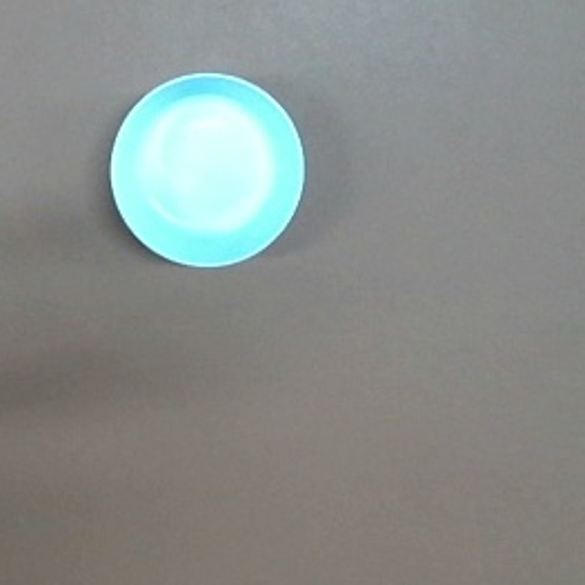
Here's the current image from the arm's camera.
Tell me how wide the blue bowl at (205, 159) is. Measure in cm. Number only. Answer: 12.4
